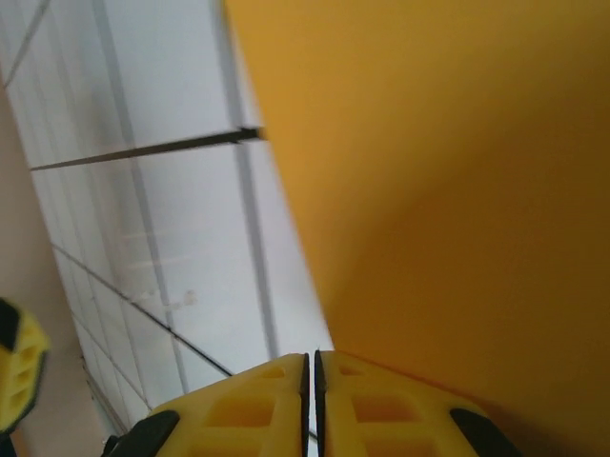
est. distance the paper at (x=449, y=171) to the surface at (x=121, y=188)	19.9cm
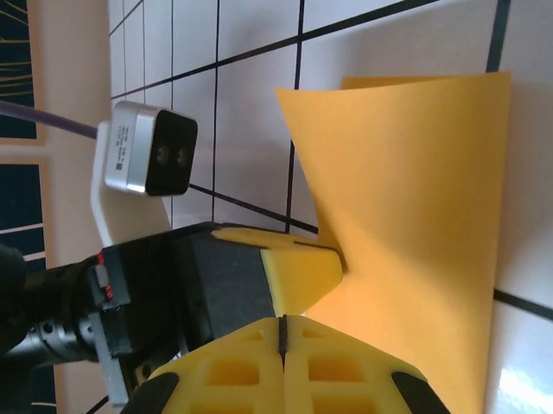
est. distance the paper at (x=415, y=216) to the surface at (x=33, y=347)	19.9cm
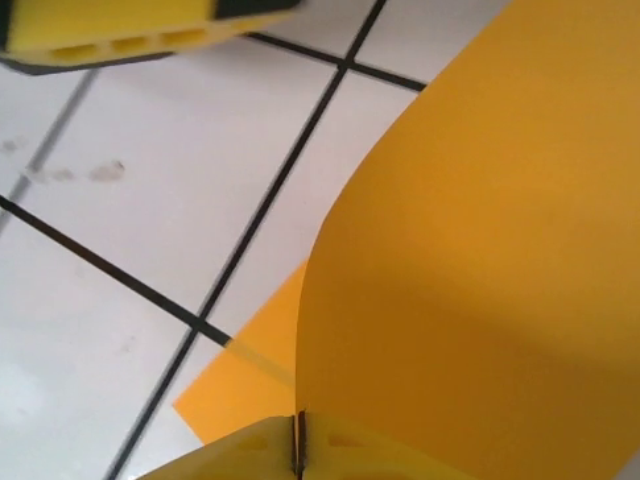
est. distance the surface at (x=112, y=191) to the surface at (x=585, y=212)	15.5cm
